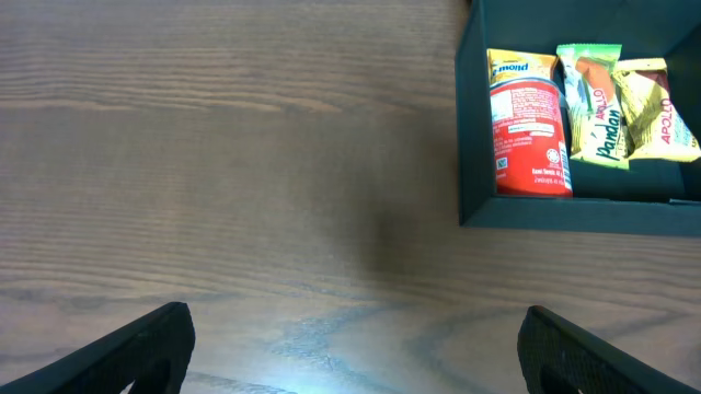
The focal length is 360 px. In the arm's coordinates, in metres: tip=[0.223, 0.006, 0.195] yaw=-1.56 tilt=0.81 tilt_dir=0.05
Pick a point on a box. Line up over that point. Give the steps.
Box: pixel (527, 21)
Spot straight below the gripper: (362, 325)
Offset right in the image: about 0.149 m
Offset up in the image: about 0.256 m
Image right, in the arm's axes = (cos(yaw), sin(yaw)) = (cos(-1.56), sin(-1.56)) = (0.011, -1.000)
Image up, in the arm's axes = (-sin(yaw), cos(yaw)) = (1.000, 0.011)
Move = offset right * image right + offset up * image up = 0.149 * (0.011, -1.000) + 0.256 * (1.000, 0.011) = (0.258, -0.146) m
New position = tip + move = (0.223, 0.006) + (0.258, -0.146) = (0.481, -0.140) m
Length of the move = sqrt(0.258^2 + (-0.146)^2) = 0.296 m
Lined up already (within 0.02 m)? 0.296 >= 0.02, so no
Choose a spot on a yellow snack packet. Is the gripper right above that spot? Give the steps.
Yellow snack packet: pixel (665, 141)
Spot straight below the gripper: (362, 325)
Offset right in the image: about 0.250 m
Offset up in the image: about 0.142 m
Image right, in the arm's axes = (cos(yaw), sin(yaw)) = (cos(-1.56), sin(-1.56)) = (0.011, -1.000)
Image up, in the arm's axes = (-sin(yaw), cos(yaw)) = (1.000, 0.011)
Move = offset right * image right + offset up * image up = 0.250 * (0.011, -1.000) + 0.142 * (1.000, 0.011) = (0.145, -0.248) m
New position = tip + move = (0.223, 0.006) + (0.145, -0.248) = (0.368, -0.242) m
Length of the move = sqrt(0.145^2 + (-0.248)^2) = 0.287 m
Lined up (within 0.02 m)? 0.287 >= 0.02, so no
